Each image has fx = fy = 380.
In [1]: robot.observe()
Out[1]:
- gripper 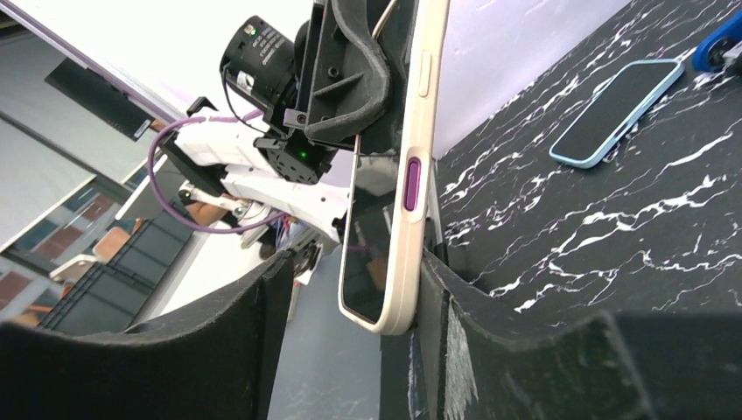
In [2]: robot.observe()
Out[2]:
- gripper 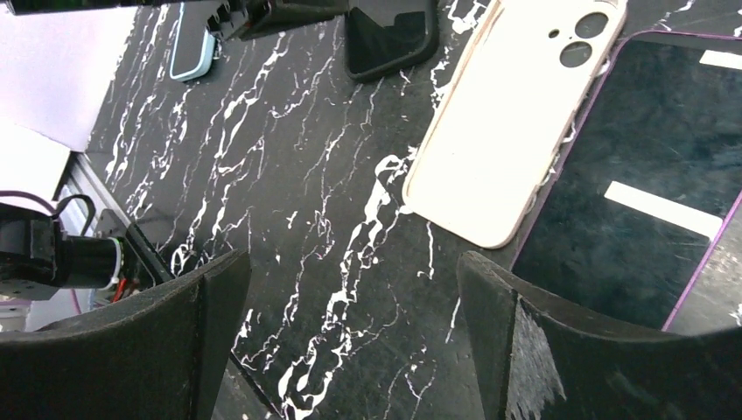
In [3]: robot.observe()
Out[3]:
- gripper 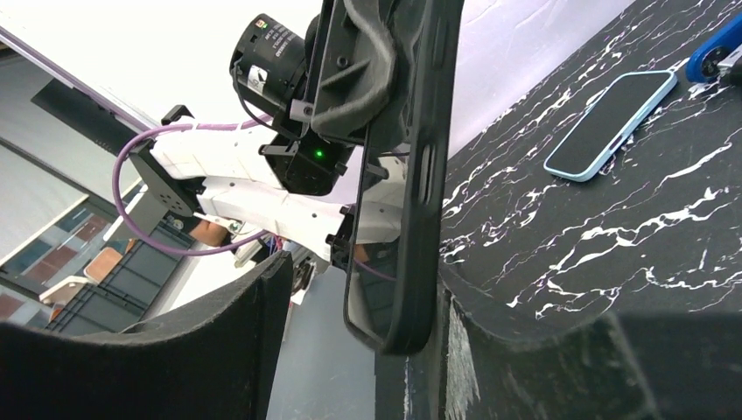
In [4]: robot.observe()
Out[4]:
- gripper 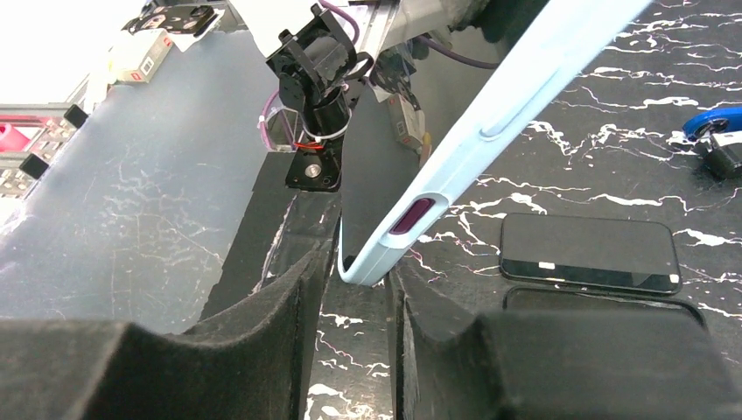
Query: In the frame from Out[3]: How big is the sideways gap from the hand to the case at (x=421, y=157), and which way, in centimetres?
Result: It's 2.2 centimetres right.
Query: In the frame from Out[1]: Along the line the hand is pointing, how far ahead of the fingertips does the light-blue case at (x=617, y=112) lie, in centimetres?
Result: Approximately 28.1 centimetres.
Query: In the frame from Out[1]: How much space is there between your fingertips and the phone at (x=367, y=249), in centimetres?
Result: Something like 1.3 centimetres.
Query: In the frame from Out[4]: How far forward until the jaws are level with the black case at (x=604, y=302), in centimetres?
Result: I'd say 6.5 centimetres.
